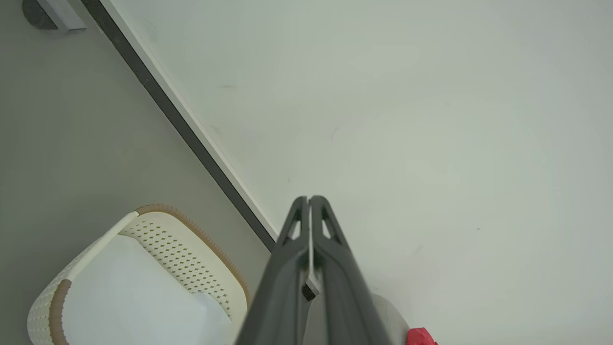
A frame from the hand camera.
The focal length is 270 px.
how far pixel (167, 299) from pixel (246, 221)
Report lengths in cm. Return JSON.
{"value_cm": 36.1}
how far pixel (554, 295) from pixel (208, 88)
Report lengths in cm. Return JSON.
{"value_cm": 113.1}
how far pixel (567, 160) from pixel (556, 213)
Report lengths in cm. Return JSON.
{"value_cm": 14.4}
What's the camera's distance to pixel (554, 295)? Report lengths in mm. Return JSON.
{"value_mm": 749}
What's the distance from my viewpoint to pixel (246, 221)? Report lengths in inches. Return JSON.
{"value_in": 31.4}
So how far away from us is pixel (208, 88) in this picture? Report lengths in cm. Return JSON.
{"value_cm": 62.5}
